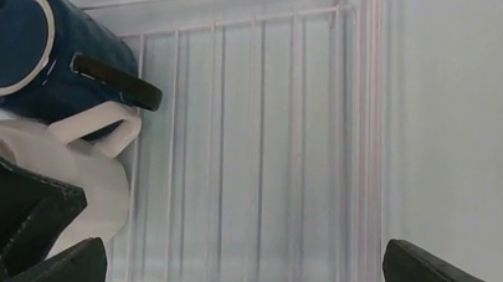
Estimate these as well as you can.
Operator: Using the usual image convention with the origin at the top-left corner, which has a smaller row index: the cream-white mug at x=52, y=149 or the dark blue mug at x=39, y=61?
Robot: the dark blue mug
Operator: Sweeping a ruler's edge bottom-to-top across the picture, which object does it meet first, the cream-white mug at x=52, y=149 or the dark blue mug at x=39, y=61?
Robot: the cream-white mug
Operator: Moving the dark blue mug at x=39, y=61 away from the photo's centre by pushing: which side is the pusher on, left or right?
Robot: right
